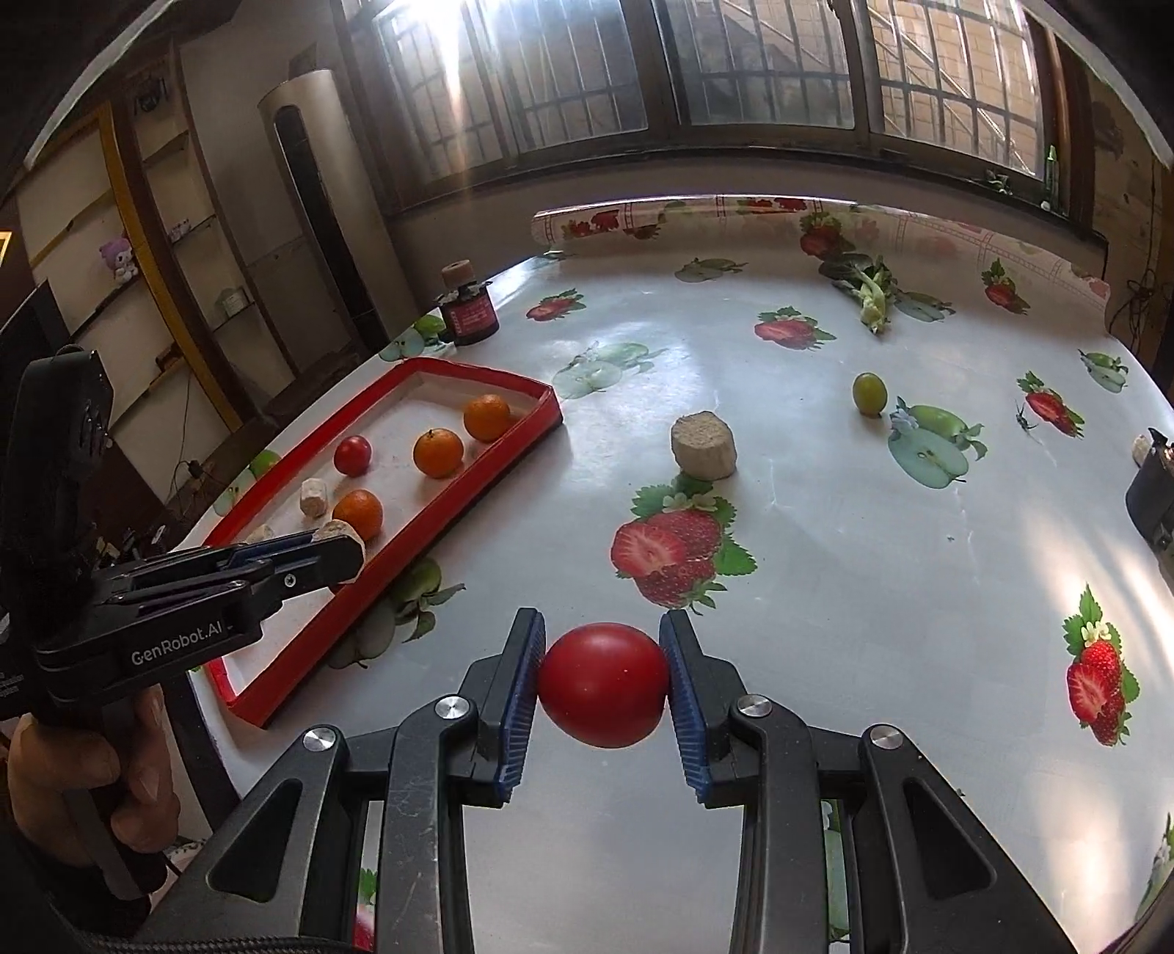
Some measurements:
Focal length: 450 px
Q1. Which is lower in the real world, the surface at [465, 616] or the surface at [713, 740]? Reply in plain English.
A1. The one that's lower is the surface at [465, 616].

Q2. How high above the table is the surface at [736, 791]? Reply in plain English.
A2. Relative to the table, the height of the surface at [736, 791] is 4.3 inches.

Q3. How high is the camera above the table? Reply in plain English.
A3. The lens's height over the table is 7.4 inches.

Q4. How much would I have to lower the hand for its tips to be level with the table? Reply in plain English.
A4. The tool tip's height over the table is 2.8 inches.

